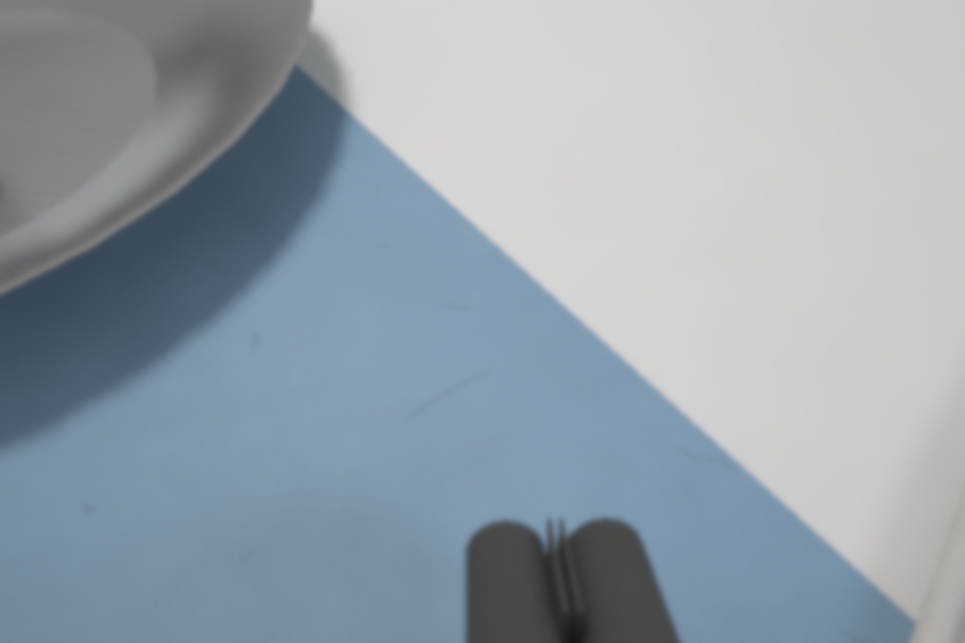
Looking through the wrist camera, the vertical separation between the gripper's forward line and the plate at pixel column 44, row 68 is 6.0 centimeters up.
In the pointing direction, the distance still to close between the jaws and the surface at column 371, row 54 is 16.4 centimeters.
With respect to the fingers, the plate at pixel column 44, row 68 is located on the left.
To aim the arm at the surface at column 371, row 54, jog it 3.7 centimeters to the left and 6.3 centimeters up.
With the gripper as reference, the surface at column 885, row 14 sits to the right.
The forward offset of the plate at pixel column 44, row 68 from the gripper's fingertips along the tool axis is 16.3 centimeters.
